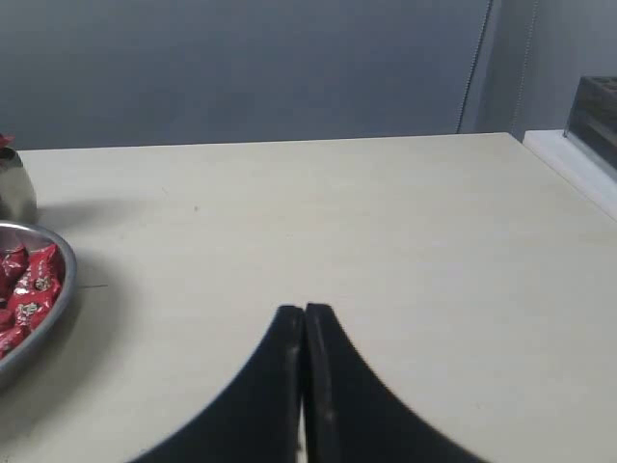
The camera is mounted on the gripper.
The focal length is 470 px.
The cup near 16,188 has a depth from the camera of 46.4 centimeters.
The dark box near 593,111 has a depth from the camera of 59.7 centimeters.
The surface at 175,440 has a depth from the camera of 6.3 centimeters.
The surface at 476,135 has a depth from the camera of 70.3 centimeters.
The surface at 329,182 has a depth from the camera of 57.8 centimeters.
